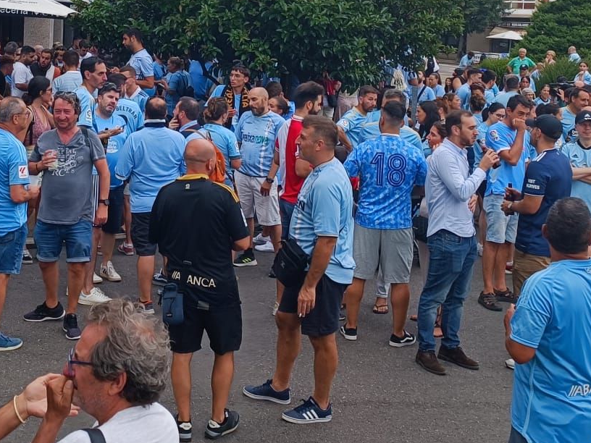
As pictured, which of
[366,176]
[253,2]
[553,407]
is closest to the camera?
[553,407]

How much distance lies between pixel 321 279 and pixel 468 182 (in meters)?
1.74

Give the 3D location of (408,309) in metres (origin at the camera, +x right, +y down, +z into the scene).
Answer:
(0.99, 0.77, 9.04)

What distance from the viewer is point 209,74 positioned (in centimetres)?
1490

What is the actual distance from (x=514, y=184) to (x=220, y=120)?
9.17 feet

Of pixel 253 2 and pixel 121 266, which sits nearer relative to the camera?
pixel 121 266

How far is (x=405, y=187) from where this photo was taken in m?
7.52

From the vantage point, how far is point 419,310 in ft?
24.4

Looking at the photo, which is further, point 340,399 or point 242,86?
point 242,86

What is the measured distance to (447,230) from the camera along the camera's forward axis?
7.43 meters

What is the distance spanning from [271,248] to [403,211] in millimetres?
3357

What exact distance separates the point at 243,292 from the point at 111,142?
226 centimetres

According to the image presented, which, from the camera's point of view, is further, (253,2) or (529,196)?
(253,2)

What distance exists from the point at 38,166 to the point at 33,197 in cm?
25

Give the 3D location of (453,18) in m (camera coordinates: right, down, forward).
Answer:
(2.53, -3.30, 15.71)

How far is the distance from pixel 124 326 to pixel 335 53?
11673 millimetres

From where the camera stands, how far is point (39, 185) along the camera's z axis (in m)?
7.12

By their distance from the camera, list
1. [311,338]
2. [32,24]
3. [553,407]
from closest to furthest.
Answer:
[553,407] < [311,338] < [32,24]

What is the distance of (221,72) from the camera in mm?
14578

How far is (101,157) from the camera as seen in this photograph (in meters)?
7.50

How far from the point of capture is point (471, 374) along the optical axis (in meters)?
7.45

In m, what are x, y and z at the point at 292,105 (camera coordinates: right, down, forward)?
(-0.04, -1.60, 13.16)

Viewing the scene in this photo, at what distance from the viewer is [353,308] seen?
7.98 metres
